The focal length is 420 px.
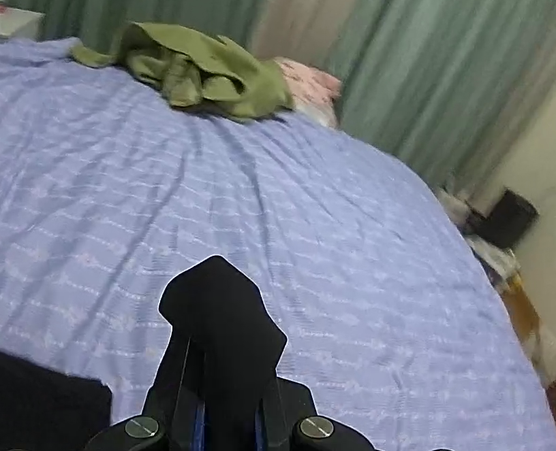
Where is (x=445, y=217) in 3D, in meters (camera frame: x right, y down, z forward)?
(0.654, -0.035, 1.545)

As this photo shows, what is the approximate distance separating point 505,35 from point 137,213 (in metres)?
2.463

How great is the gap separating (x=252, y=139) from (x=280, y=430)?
117.4cm

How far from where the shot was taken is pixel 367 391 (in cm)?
66.4

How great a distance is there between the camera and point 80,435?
336mm

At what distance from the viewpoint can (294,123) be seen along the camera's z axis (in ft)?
4.887

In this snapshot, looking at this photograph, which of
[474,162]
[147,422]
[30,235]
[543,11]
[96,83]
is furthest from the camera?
[474,162]

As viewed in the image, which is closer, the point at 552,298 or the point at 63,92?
the point at 63,92

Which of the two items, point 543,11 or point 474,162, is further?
point 474,162

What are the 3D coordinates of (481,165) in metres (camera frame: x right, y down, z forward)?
(1.452, -0.429, 2.710)

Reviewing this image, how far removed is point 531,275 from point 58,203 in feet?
9.452

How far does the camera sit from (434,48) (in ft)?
6.981

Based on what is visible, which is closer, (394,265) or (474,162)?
(394,265)

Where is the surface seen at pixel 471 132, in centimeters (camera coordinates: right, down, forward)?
(128.5, -61.0, 251.5)

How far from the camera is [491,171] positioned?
2.723 metres

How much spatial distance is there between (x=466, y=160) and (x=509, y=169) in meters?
0.406

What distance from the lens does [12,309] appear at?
0.482m

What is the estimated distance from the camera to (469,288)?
3.819 ft

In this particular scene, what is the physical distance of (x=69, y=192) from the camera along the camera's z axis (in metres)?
0.703

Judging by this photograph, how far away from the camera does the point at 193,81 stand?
122.0 centimetres

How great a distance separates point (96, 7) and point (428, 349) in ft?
6.753

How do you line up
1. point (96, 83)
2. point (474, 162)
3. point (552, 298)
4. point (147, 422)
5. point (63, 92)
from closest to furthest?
1. point (147, 422)
2. point (63, 92)
3. point (96, 83)
4. point (552, 298)
5. point (474, 162)

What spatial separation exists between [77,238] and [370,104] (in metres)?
1.981
